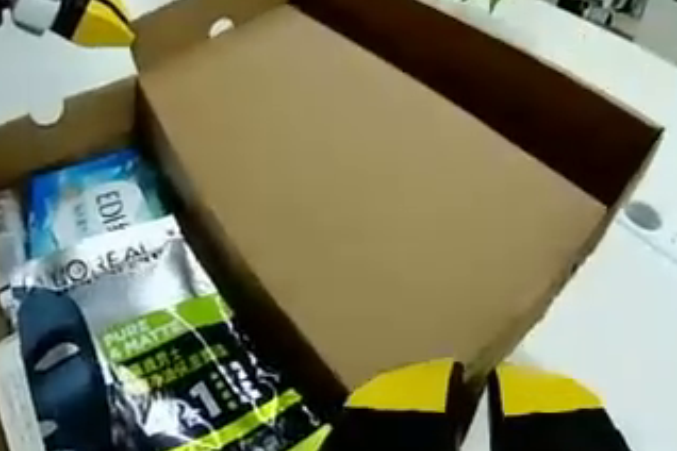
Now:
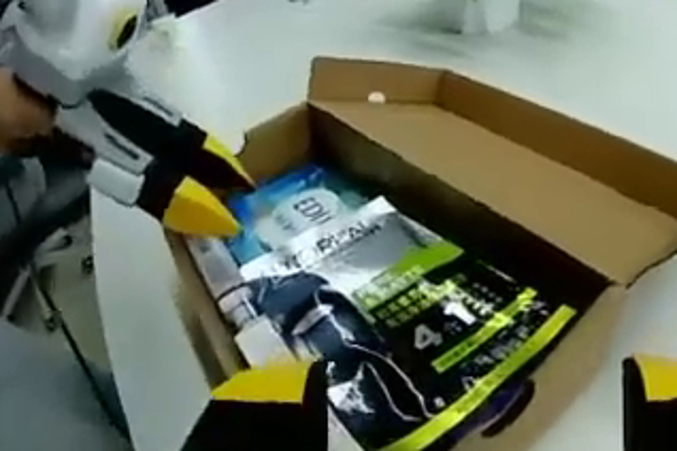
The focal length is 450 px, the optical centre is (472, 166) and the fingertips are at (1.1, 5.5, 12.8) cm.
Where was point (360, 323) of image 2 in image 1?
[98, 379]
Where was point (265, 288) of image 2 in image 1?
[23, 300]
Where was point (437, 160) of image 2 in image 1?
[222, 184]
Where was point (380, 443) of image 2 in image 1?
out of view
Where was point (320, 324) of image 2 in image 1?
[62, 366]
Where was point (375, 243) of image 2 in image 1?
[148, 275]
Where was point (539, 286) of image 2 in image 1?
[304, 388]
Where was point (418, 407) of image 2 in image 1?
out of view
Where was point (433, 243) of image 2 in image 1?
[204, 293]
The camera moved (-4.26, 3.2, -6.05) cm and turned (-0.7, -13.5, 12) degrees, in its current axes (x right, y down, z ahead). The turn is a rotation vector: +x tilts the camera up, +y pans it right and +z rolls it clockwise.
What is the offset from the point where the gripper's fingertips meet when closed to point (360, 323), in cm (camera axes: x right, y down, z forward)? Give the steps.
Same point in image 1: (98, 379)
Lens distortion: too large to triangulate
Estimated depth ~ 20.7 cm
Right of the camera ~ -5.5 cm
Down from the camera ~ 7.7 cm
From the fingertips = (right, down, depth) - fingertips = (-5.5, 7.7, 20.7) - (1.1, 5.5, 12.8) = (-6.6, 2.2, 7.9) cm
Would closing now pinch that exact spot? no
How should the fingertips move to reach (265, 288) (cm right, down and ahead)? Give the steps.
Same point in image 1: (23, 300)
Lens distortion: too large to triangulate
Estimated depth ~ 23.0 cm
Right of the camera ~ -11.8 cm
Down from the camera ~ 7.0 cm
From the fingertips = (right, down, depth) - fingertips = (-11.8, 7.0, 23.0) - (1.1, 5.5, 12.8) = (-12.9, 1.5, 10.2) cm
Would closing now pinch that exact spot? no
